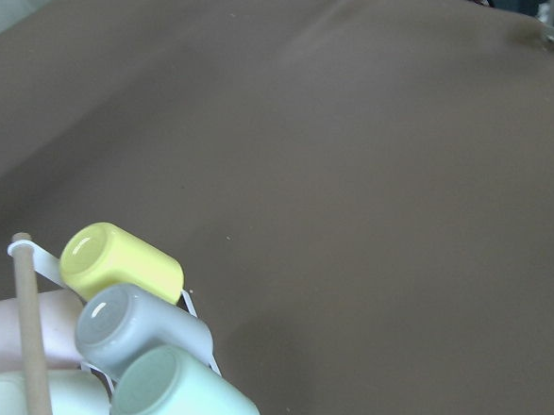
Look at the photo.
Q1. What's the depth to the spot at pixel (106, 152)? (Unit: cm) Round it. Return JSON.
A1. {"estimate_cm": 70}

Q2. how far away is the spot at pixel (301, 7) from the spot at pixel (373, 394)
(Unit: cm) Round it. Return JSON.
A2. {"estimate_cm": 65}

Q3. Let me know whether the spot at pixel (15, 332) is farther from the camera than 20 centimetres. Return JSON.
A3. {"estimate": true}

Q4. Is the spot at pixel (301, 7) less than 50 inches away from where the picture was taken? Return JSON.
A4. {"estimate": true}

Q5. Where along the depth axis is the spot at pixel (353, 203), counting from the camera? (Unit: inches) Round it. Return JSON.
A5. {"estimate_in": 19}

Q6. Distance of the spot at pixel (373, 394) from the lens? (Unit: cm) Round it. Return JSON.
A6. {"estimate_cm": 37}

